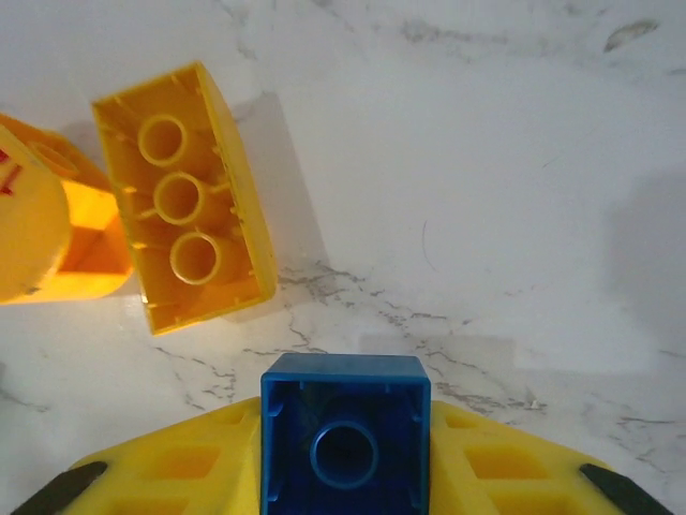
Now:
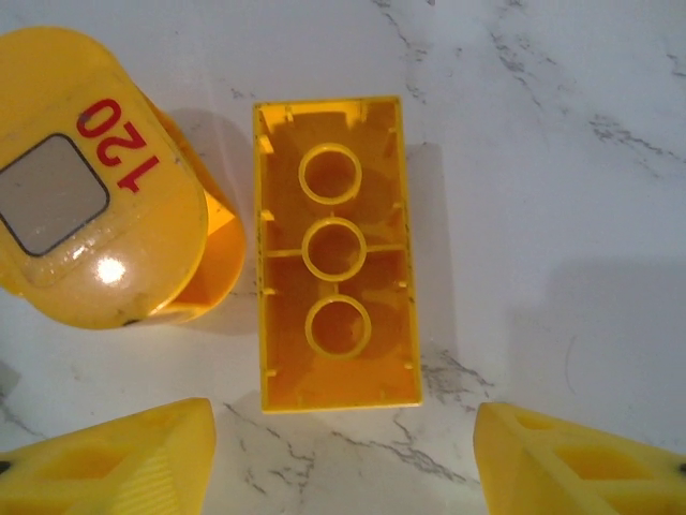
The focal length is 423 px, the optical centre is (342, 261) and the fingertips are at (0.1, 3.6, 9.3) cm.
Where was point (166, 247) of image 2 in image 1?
[42, 229]
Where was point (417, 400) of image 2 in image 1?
[266, 298]
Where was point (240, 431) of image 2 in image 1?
[174, 366]
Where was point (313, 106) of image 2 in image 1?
[135, 90]
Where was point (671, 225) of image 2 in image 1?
[492, 101]
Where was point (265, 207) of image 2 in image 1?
[120, 182]
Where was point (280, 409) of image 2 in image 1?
[164, 330]
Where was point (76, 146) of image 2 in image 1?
out of view
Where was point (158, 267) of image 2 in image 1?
[39, 246]
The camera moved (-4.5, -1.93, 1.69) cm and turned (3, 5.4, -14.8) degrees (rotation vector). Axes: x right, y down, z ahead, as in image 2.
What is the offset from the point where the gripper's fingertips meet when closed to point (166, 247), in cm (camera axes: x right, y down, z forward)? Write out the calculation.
Same point in image 1: (42, 229)
Lens distortion: small
With the camera's turn undone = (42, 229) rotated by (-3, -5.4, 14.8) degrees = (-2, 164)
Shift in x = -2 - 166 = -168 px
Pixels from centre = -2 - 342 = -344 px
Depth = (focal length * move right - pixels from centre * move ahead) / shift = (423 * (-4.5) - (-344) * 1.69) / (-168) = (-1903.5 - (-581.36)) / (-168) = -1322.14 / (-168) = 7.9 cm
Right of the camera = (x - centre x) * depth / focal length = (166 - 342) * 7.9 / 423 = -3.3 cm
Down from the camera = (y - centre y) * depth / focal length = (247 - 261) * 7.9 / 423 = -0.3 cm
Offset = (right, down, depth) - fingertips = (-3.3, -0.3, 7.9) - (0.1, 3.6, 9.3) = (-3.4, -3.9, -1.4) cm
Would closing now pinch that exact spot? no
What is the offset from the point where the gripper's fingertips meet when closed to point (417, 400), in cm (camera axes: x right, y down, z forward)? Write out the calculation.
Same point in image 1: (266, 298)
Lens distortion: small
With the camera's turn undone = (266, 298) rotated by (-3, -5.4, 14.8) degrees = (214, 295)
Shift in x = 214 - 417 = -203 px
Pixels from centre = 214 - 342 = -128 px
Depth = (focal length * move right - pixels from centre * move ahead) / shift = (423 * (-4.5) - (-128) * 1.69) / (-203) = (-1903.5 - (-216.32)) / (-203) = -1687.18 / (-203) = 8.3 cm
Right of the camera = (x - centre x) * depth / focal length = (417 - 342) * 8.3 / 423 = 1.5 cm
Down from the camera = (y - centre y) * depth / focal length = (400 - 261) * 8.3 / 423 = 2.7 cm
Offset = (right, down, depth) - fingertips = (1.5, 2.7, 8.3) - (0.1, 3.6, 9.3) = (1.4, -0.9, -1.0) cm
Would closing now pinch that exact spot? maybe
